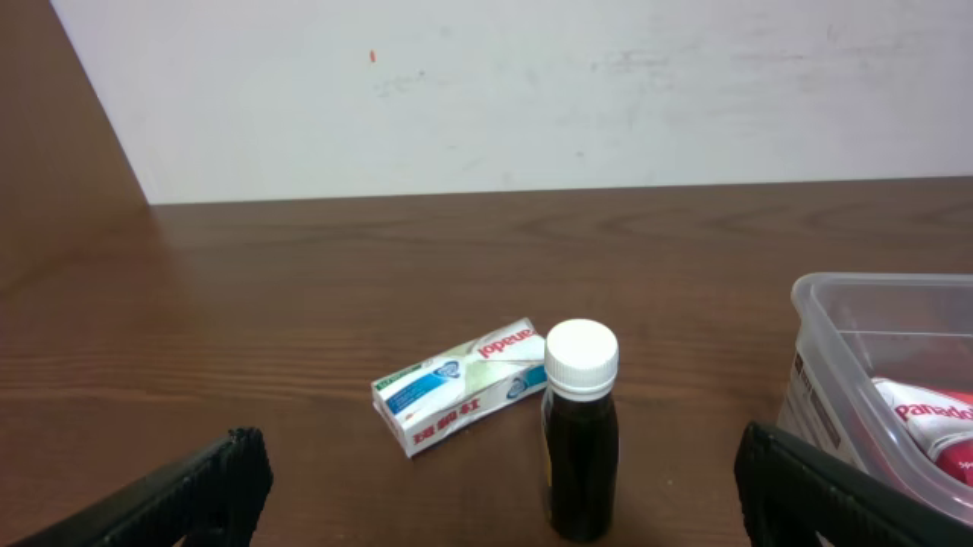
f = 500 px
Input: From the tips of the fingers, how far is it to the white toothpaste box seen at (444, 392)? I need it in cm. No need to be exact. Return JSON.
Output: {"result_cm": 20}
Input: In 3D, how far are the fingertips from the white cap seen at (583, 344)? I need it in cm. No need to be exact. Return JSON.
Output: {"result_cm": 11}
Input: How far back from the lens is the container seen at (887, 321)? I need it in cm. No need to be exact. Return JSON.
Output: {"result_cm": 25}
